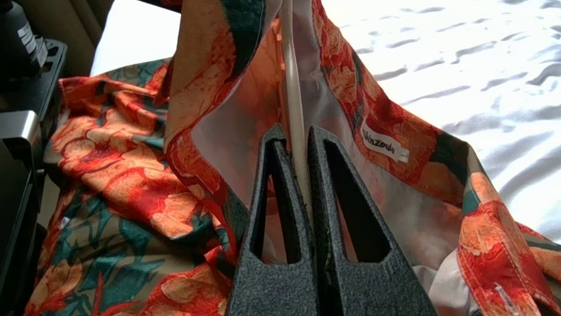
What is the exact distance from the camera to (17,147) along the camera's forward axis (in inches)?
18.74

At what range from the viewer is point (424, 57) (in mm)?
501

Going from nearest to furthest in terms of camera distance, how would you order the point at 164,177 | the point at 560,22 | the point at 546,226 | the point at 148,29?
the point at 546,226
the point at 164,177
the point at 560,22
the point at 148,29

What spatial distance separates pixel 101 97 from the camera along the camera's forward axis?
52.3 cm

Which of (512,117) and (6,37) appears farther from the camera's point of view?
(6,37)

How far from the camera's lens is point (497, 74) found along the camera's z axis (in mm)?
456

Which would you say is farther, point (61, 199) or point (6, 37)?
point (6, 37)

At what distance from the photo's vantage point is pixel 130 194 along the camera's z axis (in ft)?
1.21

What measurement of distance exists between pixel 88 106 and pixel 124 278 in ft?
0.93

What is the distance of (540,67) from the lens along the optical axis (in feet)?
1.49

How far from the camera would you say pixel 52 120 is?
56.1 cm

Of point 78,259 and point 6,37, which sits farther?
point 6,37

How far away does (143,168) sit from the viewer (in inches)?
15.55

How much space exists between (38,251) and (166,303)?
229 millimetres

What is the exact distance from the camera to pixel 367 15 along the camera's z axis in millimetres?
595

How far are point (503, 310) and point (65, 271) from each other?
13.24 inches

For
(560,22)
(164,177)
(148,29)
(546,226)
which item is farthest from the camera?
(148,29)

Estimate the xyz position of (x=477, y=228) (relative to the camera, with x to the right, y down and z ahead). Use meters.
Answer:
(0.126, 0.045, 0.259)

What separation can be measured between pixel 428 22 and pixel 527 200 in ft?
1.04

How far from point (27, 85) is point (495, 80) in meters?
0.64

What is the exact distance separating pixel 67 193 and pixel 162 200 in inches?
5.09

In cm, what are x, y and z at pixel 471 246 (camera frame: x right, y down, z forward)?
(12.0, 5.5, 25.3)

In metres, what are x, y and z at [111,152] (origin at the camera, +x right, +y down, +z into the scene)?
(-0.188, -0.006, 0.439)
